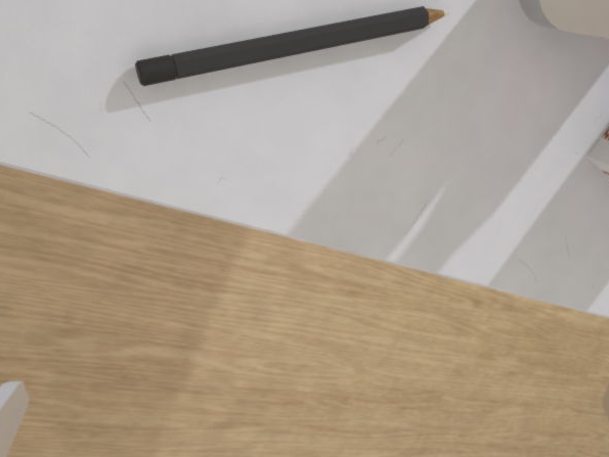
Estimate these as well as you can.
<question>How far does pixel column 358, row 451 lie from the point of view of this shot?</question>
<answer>60.5 inches</answer>
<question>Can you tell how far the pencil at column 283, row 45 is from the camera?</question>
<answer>10.0 inches</answer>
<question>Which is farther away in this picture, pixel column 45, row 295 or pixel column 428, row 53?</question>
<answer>Pixel column 45, row 295</answer>
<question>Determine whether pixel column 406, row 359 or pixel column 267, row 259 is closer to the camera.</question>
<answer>Pixel column 267, row 259</answer>
